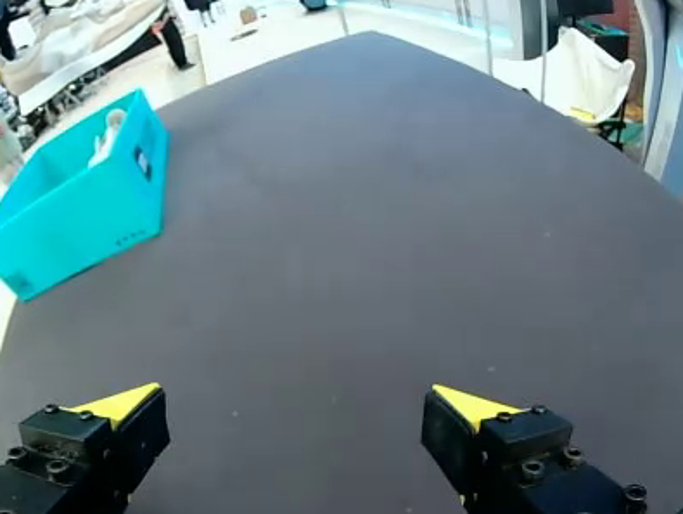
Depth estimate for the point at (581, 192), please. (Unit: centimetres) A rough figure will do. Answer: 37 centimetres, roughly.
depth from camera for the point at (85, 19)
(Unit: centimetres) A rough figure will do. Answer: Somewhere near 33 centimetres.
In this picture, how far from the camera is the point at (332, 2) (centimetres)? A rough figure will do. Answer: Roughly 510 centimetres.
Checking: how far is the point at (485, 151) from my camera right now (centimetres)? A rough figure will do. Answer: About 45 centimetres.
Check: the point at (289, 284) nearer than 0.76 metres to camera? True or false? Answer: true
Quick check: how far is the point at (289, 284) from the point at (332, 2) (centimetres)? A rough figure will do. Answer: Around 640 centimetres, point to point.
